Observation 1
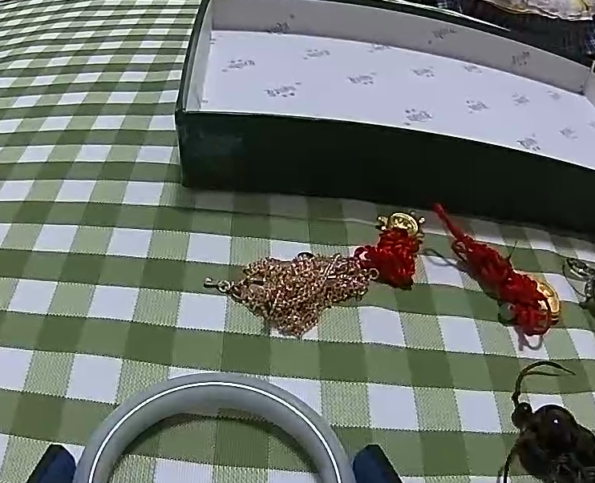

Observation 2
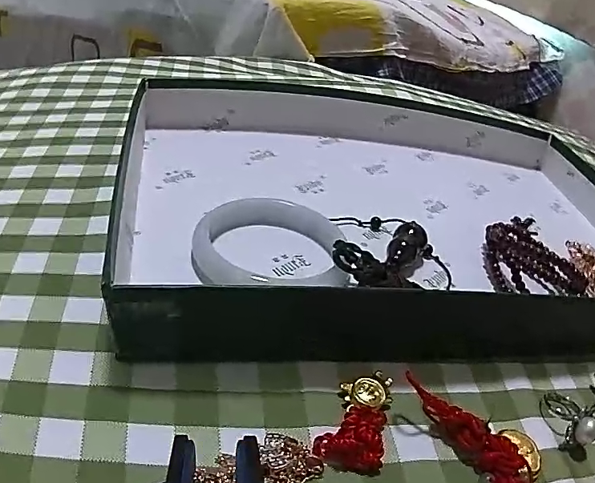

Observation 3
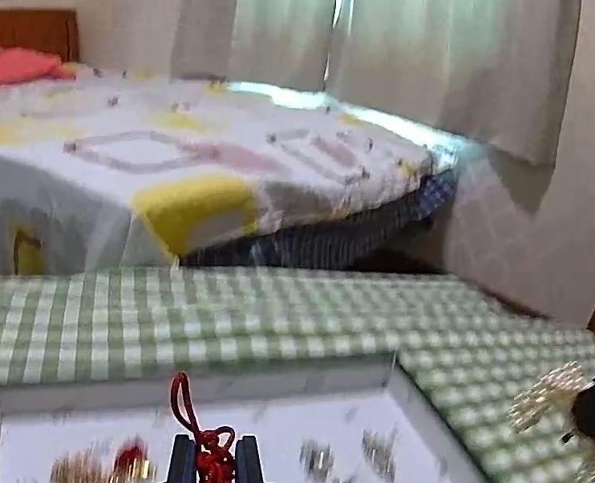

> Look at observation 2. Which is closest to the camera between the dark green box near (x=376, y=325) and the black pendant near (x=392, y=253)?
The dark green box.
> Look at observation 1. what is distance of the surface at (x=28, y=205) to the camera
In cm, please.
About 18.0cm.
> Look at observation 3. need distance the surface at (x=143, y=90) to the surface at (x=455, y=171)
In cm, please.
About 116.6cm.
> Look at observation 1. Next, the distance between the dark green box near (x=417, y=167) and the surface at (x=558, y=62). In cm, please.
About 28.5cm.
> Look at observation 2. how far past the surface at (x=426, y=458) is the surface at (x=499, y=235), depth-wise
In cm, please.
About 10.4cm.
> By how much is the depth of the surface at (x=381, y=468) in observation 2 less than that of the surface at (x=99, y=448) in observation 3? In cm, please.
15.3cm.
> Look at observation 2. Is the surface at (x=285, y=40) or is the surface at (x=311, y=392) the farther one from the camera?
The surface at (x=285, y=40).
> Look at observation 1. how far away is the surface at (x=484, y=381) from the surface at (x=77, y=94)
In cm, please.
About 24.8cm.
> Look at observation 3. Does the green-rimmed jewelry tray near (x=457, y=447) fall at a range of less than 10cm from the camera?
No.
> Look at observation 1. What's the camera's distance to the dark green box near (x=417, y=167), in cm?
About 19.2cm.
